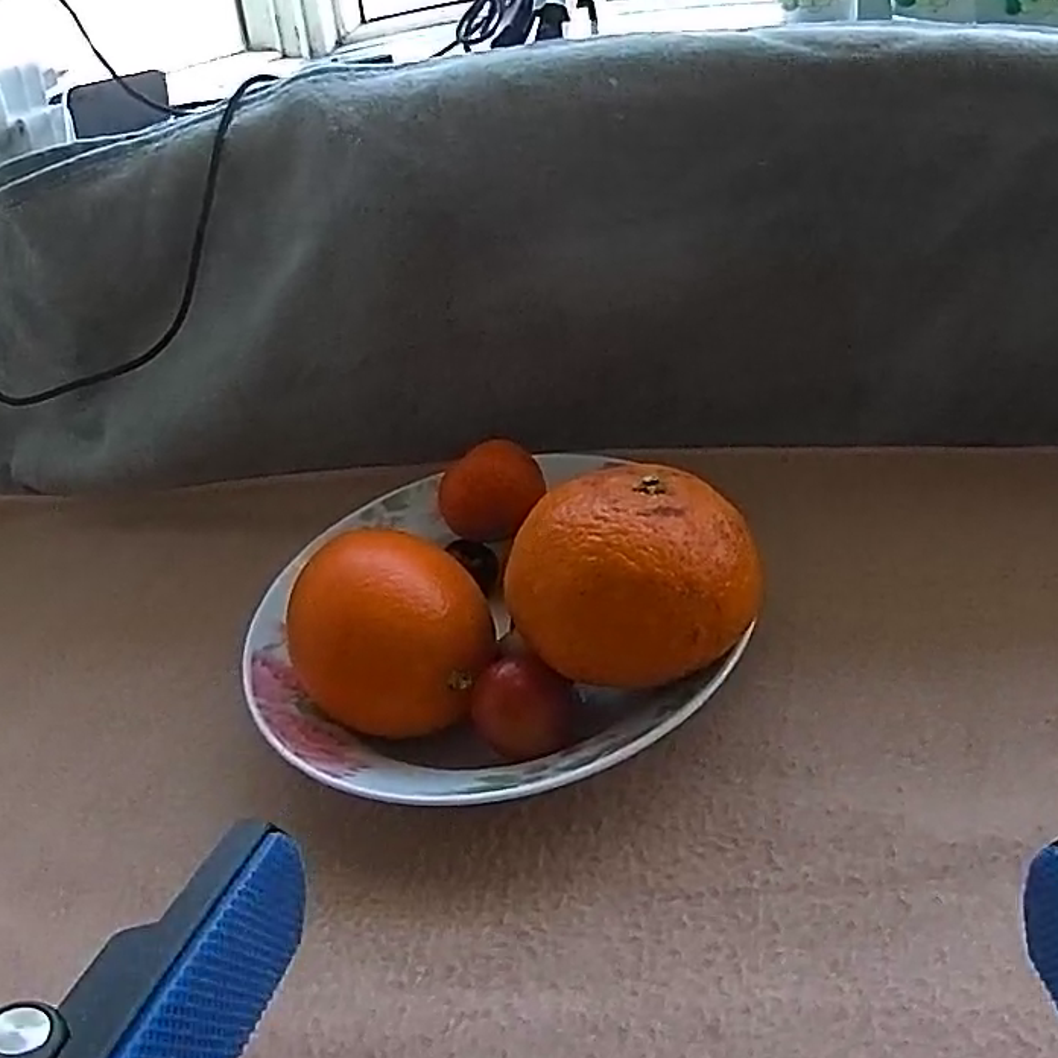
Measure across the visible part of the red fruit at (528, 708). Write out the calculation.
Real size ≈ 3.1 cm
Opposite edges: (470, 708), (575, 708)
Size in pixels = 575 - 470 = 105 px
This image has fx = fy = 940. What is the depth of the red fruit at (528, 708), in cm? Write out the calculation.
Depth = focal length * real size / size in pixels = 940 * 3.1 / 105 = 27.8 cm
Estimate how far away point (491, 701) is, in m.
0.271
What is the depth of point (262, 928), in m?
0.097
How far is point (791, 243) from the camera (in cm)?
34.0
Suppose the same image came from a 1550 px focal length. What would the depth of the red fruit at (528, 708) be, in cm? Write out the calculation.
Depth = focal length * real size / size in pixels = 1550 * 3.1 / 105 = 45.8 cm
